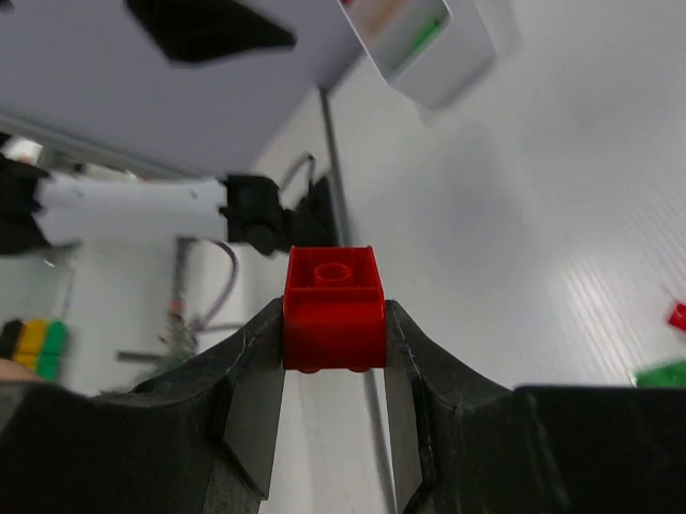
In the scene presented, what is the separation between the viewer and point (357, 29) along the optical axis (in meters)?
0.459

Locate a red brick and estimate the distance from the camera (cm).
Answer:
(332, 295), 13.4 cm

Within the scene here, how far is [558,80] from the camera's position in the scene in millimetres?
360

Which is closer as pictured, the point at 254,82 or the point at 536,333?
the point at 536,333

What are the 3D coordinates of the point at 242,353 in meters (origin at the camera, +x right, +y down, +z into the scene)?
(-0.024, 0.022, 0.094)

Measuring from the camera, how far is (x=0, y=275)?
7.069 ft

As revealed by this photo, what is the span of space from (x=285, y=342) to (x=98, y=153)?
2.626ft

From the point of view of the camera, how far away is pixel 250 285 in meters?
0.745

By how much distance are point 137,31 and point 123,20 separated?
21 mm

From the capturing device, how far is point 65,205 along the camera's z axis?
431 millimetres

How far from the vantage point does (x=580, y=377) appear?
29.4 centimetres

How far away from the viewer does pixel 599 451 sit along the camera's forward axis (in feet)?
0.099

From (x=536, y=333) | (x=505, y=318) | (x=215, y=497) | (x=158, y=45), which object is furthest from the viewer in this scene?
(x=505, y=318)

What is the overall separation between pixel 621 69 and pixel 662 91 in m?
0.040

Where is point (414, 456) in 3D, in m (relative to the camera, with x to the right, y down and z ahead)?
(0.010, 0.033, 0.068)

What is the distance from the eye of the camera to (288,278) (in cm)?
14.2

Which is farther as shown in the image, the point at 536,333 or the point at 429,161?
the point at 429,161

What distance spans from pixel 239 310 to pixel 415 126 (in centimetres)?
45.6
